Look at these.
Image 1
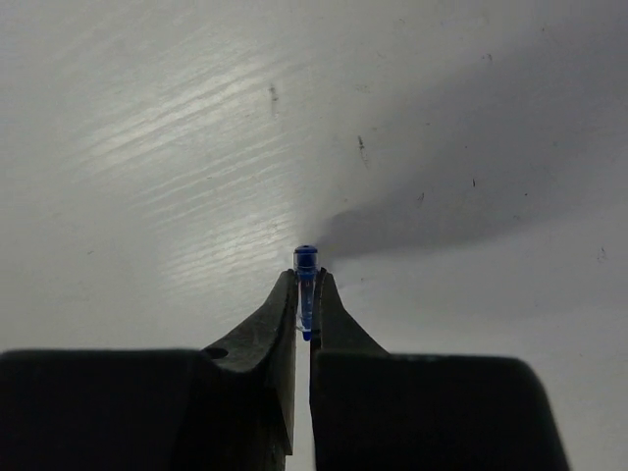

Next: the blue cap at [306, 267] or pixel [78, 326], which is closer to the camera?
blue cap at [306, 267]
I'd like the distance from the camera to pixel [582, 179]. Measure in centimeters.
13.8
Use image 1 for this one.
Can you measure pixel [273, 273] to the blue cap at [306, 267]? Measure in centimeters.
3.2
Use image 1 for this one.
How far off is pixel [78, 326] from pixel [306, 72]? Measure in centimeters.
17.0
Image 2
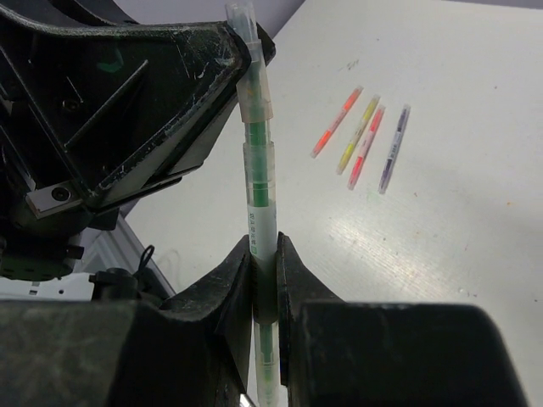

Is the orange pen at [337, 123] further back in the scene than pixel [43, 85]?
Yes
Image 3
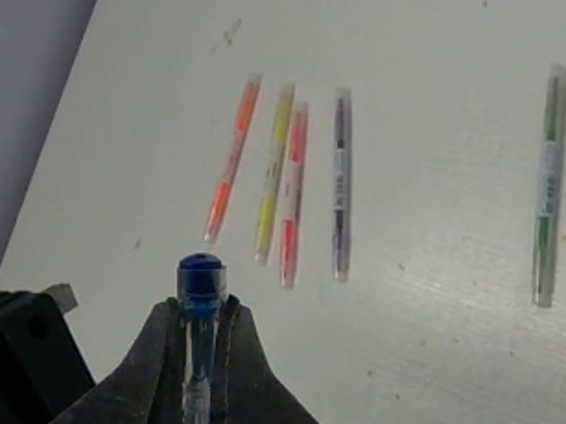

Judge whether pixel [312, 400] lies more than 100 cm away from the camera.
No
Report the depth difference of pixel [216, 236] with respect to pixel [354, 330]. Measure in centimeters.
10.5
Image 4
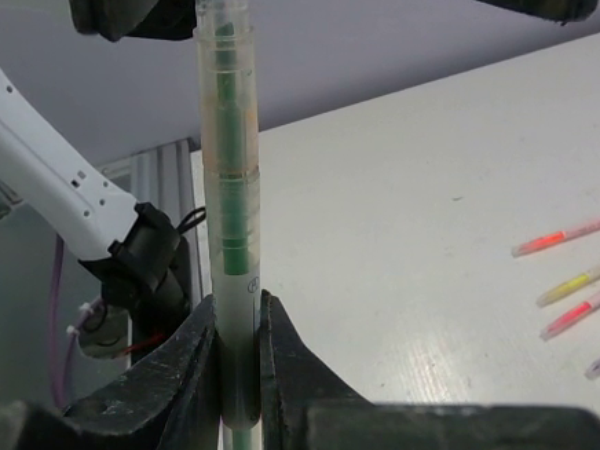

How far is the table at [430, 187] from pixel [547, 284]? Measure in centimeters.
17.3
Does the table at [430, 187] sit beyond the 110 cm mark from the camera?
No
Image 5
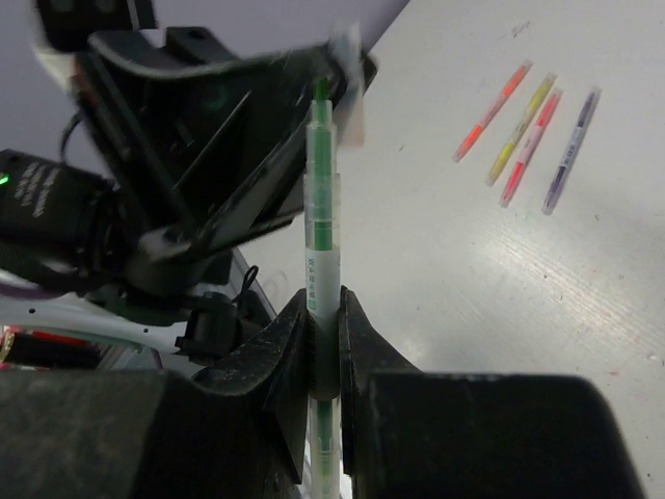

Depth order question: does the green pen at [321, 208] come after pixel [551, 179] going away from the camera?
No
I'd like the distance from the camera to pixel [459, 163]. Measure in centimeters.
52.2
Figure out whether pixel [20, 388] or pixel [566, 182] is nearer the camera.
pixel [20, 388]
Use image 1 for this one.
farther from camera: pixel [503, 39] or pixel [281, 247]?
pixel [281, 247]
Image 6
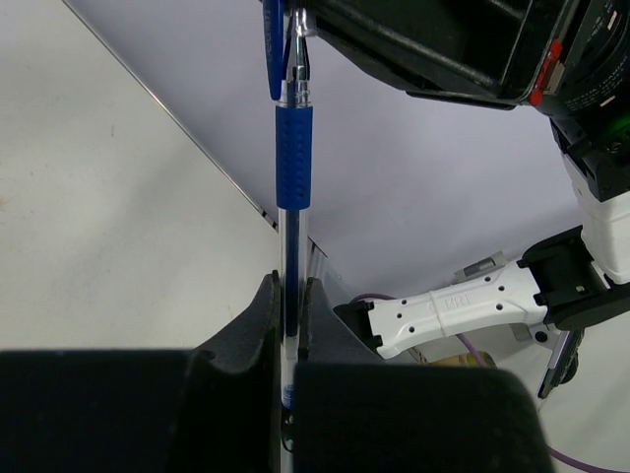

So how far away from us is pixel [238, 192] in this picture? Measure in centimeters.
66.0
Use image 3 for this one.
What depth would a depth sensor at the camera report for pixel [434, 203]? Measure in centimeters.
50.3
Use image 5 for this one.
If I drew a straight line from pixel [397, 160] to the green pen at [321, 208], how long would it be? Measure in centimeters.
50.1
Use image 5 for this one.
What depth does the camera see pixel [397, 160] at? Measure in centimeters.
58.9
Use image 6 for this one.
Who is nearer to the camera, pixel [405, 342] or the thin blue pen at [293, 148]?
thin blue pen at [293, 148]
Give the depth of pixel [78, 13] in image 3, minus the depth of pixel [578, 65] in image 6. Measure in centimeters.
68.6
